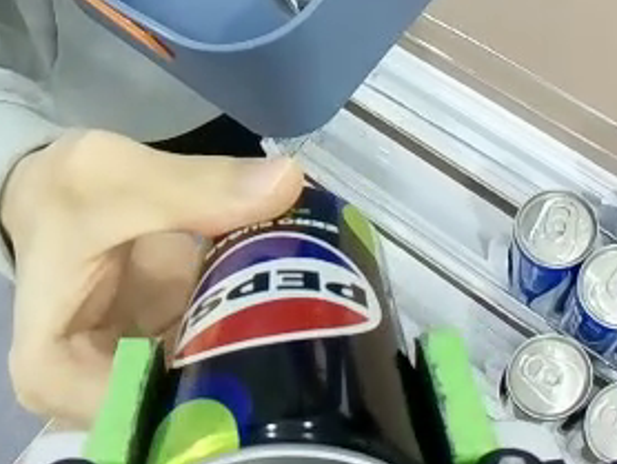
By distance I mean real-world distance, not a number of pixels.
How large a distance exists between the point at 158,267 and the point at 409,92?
453 mm

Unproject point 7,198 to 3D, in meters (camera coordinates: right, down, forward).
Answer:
(-0.106, -0.010, 0.269)

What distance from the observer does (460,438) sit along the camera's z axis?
12.0 cm

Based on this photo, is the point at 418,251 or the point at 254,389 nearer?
the point at 254,389

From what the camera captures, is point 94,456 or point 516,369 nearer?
point 94,456

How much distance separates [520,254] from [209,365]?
392 mm

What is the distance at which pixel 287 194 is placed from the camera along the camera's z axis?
197mm

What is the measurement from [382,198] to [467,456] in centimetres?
53.6

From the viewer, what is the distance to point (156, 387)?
14.1 cm

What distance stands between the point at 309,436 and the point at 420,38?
2.047 ft

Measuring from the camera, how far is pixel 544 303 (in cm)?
54.9

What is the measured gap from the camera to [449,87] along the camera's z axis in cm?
66.6

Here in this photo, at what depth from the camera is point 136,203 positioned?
21.7 centimetres

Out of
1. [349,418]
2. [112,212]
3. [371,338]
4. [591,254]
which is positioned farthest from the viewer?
[591,254]

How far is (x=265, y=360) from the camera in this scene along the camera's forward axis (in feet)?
0.400

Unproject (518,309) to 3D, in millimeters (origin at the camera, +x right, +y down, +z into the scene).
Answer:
(159, 61, 595)

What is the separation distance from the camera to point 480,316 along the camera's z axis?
0.600 metres

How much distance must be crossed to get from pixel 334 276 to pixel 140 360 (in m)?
0.038

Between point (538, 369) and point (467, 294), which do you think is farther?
point (467, 294)

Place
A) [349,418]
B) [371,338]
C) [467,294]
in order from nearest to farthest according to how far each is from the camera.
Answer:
[349,418] < [371,338] < [467,294]

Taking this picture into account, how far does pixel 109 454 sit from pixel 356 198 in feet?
1.783

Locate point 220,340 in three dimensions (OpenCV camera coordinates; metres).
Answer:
(-0.014, 0.018, 0.130)

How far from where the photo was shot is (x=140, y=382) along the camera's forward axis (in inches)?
5.26
